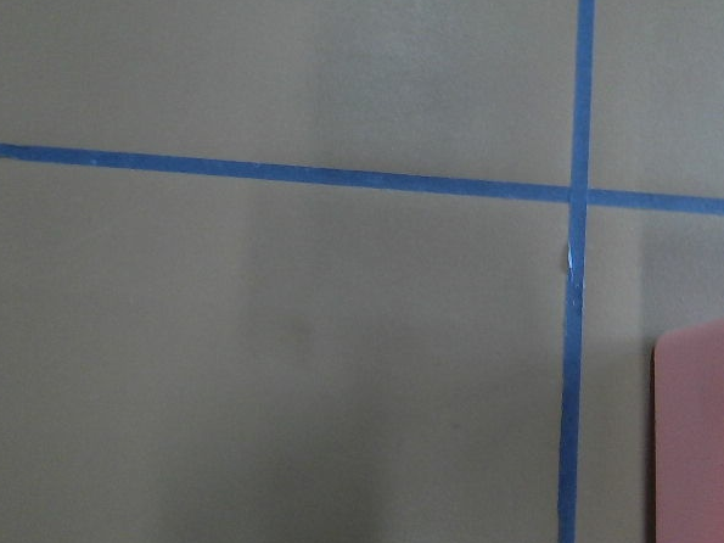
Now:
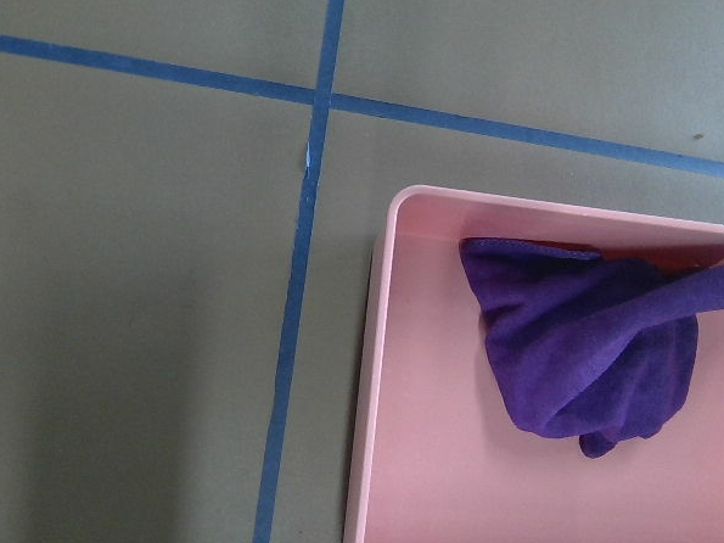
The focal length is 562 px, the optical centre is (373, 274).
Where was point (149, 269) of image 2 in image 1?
[415, 387]
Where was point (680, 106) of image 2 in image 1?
out of view
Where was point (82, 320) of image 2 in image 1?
[352, 445]
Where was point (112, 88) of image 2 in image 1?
[368, 205]
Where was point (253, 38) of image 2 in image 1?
[502, 141]
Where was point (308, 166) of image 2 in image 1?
[571, 267]
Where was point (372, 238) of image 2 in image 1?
[651, 340]
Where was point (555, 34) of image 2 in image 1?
out of view
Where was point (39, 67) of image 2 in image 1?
[299, 191]
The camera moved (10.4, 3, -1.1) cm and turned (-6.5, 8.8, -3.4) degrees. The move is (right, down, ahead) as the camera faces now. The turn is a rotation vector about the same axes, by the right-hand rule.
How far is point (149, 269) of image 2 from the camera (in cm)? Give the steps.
In image 1: (415, 387)
Lens distortion: small
Corrected for the turn = (415, 387) rotated by (6.5, -8.8, 3.4) degrees = (324, 322)
Shift in x = 324 − 149 = 175 px
Pixels from centre = 324 − 373 = -49 px
Depth = (focal length × move right − pixels from centre × move ahead) ÷ shift = (562 × 10.4 − (-49) × (-1.1)) ÷ 175 = (5844.8 − 53.9) ÷ 175 = 5790.9 ÷ 175 = 33.1 cm
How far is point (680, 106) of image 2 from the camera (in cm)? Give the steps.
In image 1: out of view, so can't triangulate
Estimated depth ≈ 38.2 cm
